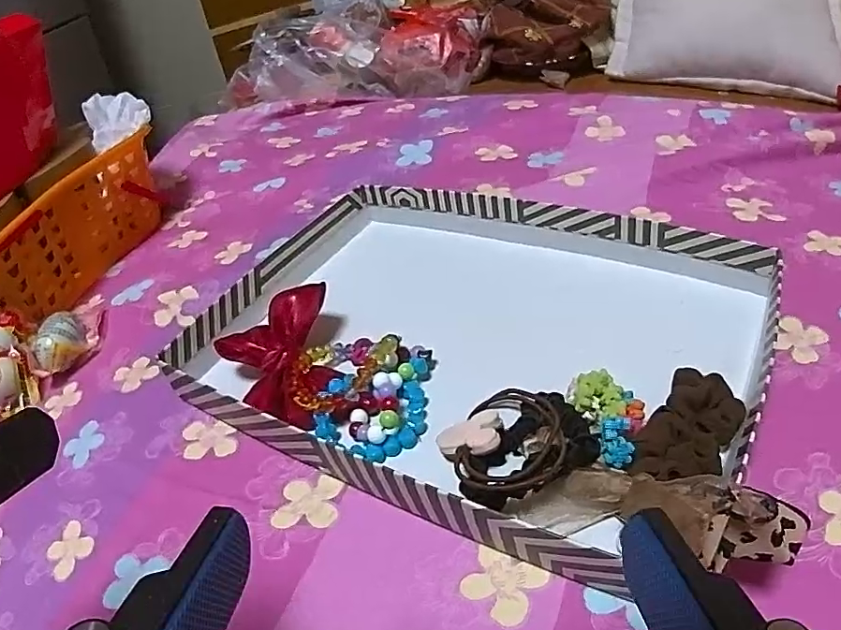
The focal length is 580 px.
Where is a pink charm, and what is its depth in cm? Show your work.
Location: (477, 437)
Opposite edges: (442, 452), (500, 425)
Apparent size = sqrt((500 - 442)^2 + (452 - 425)^2) = 64 px
True size ≈ 3.1 cm
Depth = focal length * true size / apparent size = 580 * 3.1 / 64 = 28.1 cm
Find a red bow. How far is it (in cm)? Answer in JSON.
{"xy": [273, 344], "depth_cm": 34.6}
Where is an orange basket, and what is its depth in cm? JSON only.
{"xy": [102, 209], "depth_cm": 52.2}
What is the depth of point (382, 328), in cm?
37.1
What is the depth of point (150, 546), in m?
0.277
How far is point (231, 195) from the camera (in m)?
0.612
